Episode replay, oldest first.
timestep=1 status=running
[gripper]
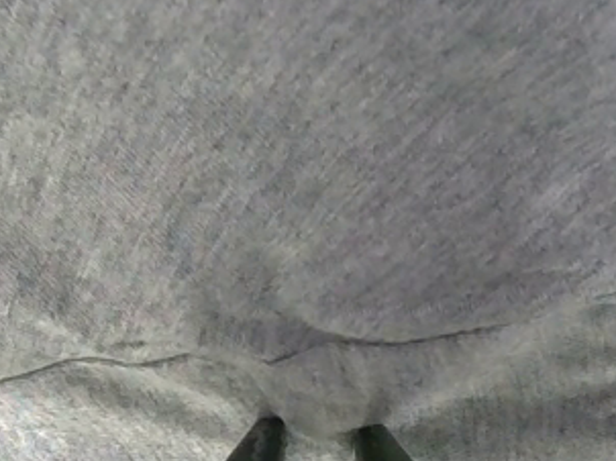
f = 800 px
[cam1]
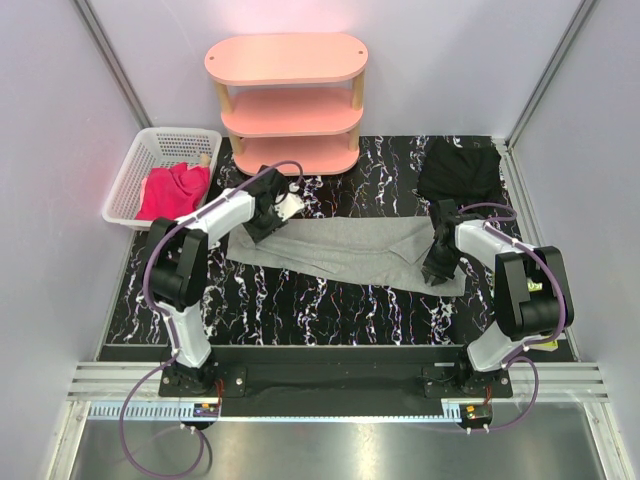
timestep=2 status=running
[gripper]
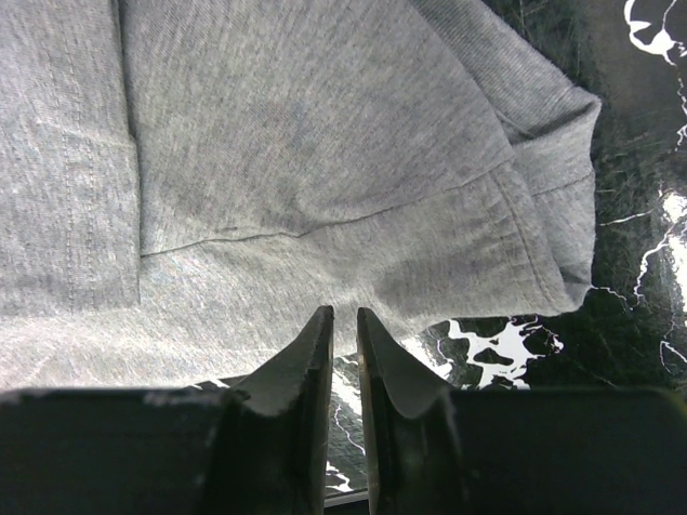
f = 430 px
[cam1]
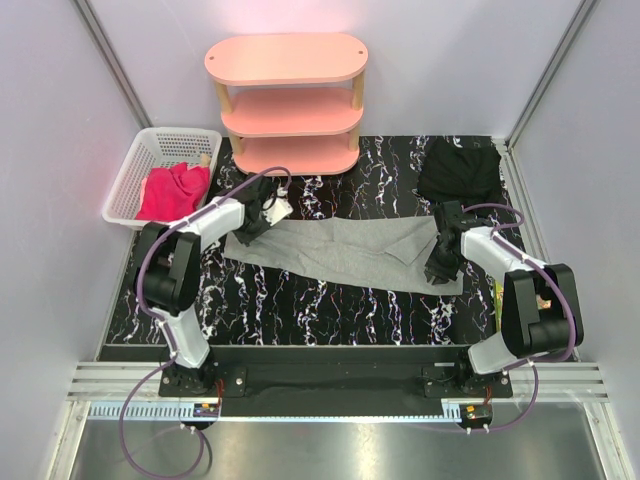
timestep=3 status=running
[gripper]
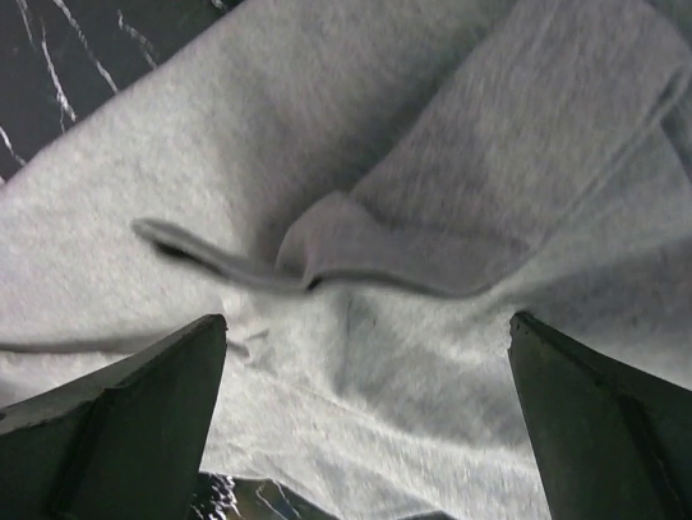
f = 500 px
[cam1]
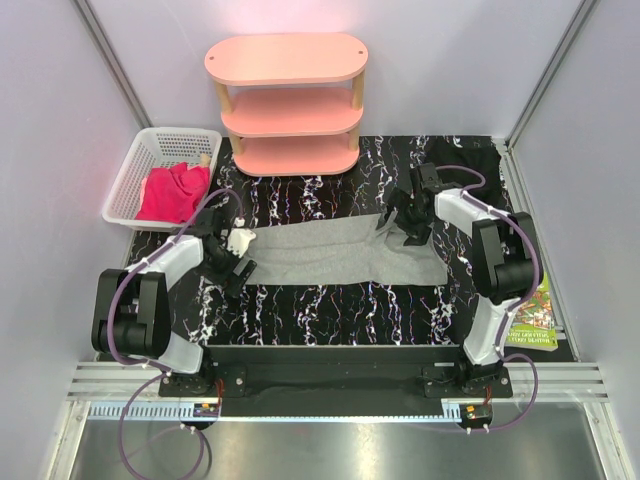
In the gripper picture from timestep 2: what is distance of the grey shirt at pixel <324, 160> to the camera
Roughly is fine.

About 5in

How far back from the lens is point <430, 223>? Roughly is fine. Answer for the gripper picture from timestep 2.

About 5in

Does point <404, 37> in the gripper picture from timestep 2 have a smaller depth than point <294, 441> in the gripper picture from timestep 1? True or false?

True

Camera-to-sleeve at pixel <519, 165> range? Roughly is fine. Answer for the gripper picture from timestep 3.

About 5in

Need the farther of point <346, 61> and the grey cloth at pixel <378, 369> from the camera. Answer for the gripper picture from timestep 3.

The grey cloth at pixel <378, 369>

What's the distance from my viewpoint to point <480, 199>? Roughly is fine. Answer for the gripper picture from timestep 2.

About 5in

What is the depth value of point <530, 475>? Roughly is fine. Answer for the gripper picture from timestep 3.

About 7in

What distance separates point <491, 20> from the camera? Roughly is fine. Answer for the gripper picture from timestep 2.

About 4in

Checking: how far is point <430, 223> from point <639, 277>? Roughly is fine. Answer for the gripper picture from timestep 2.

About 3in

